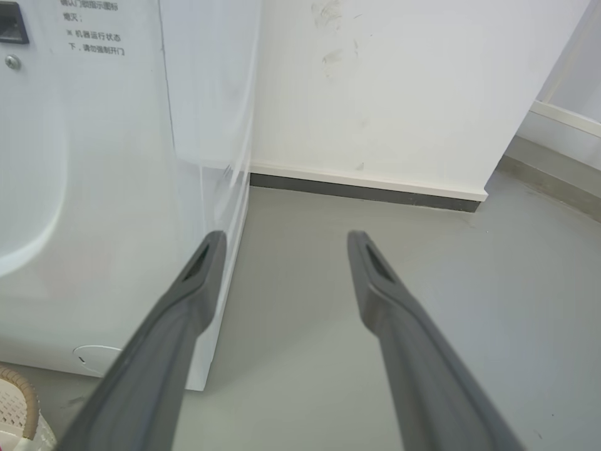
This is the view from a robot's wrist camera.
estimated depth of the surface at (19,335) (meters): 0.359
the surface at (280,339) z distance from camera (meters): 0.564
real distance the surface at (233,274) to the surface at (279,81) (meters): 0.482
the surface at (279,81) camera depth (meters): 0.757
deeper object, the surface at (124,261) vs the surface at (233,274): surface at (233,274)
closer to viewer the surface at (30,406) vs the surface at (79,143): surface at (79,143)
the surface at (280,339) distance from the surface at (124,261) (meters): 0.367
the surface at (79,143) → the surface at (19,335) length (meters): 0.331
